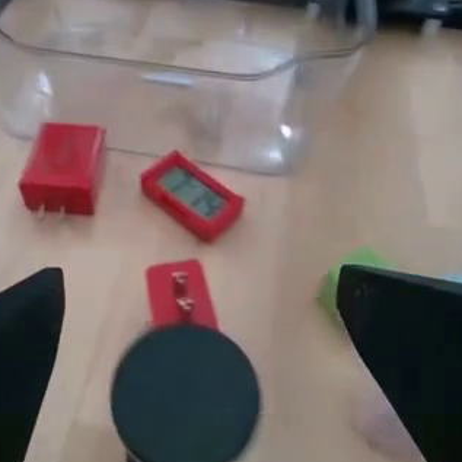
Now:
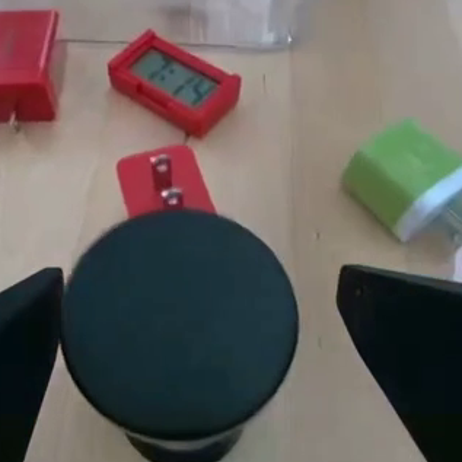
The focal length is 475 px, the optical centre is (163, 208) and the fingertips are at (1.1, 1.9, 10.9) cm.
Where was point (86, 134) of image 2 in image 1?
[118, 230]
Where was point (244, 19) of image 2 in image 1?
[252, 147]
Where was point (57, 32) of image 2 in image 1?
[103, 146]
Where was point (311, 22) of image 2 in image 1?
[307, 155]
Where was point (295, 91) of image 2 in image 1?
[288, 212]
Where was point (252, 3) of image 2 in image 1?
[260, 134]
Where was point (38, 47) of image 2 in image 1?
[86, 157]
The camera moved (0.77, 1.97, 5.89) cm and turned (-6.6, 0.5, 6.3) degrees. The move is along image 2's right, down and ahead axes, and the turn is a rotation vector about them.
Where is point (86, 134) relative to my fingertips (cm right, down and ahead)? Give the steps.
In image 1: (118, 230)
Lens distortion: small
Corrected for the turn = (118, 230) rotated by (6.6, -0.5, -6.3) degrees = (113, 180)
Disparity in y = 180 - 134 = 46 px
Pixels from centre = 180 - 208 = -28 px
Depth = (focal length · move down - pixels from centre · move ahead) / disparity = (475 · 1.97 - (-28) · 5.89) / 46 = (935.75 - (-164.92)) / 46 = 1100.67 / 46 = 23.9 cm
Right of the camera = (x - centre x) · depth / focal length = (86 - 163) · 23.9 / 475 = -3.9 cm
Down from the camera = (y - centre y) · depth / focal length = (134 - 208) · 23.9 / 475 = -3.7 cm
Offset = (right, down, depth) - fingertips = (-3.9, -3.7, 23.9) - (1.1, 1.9, 10.9) = (-5.0, -5.6, 13.0) cm
Would closing now pinch that exact spot? no
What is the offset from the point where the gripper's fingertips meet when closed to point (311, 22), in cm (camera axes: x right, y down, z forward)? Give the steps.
In image 1: (307, 155)
Lens distortion: small
Corrected for the turn = (307, 155) rotated by (6.6, -0.5, -6.3) degrees = (296, 83)
Disparity in y = 83 - 22 = 61 px
Pixels from centre = 83 - 208 = -125 px
Depth = (focal length · move down - pixels from centre · move ahead) / disparity = (475 · 1.97 - (-125) · 5.89) / 61 = (935.75 - (-736.25)) / 61 = 1672 / 61 = 27.4 cm
Right of the camera = (x - centre x) · depth / focal length = (311 - 163) · 27.4 / 475 = 8.5 cm
Down from the camera = (y - centre y) · depth / focal length = (22 - 208) · 27.4 / 475 = -10.7 cm
Offset = (right, down, depth) - fingertips = (8.5, -10.7, 27.4) - (1.1, 1.9, 10.9) = (7.4, -12.6, 16.5) cm
Would closing now pinch that exact spot? no
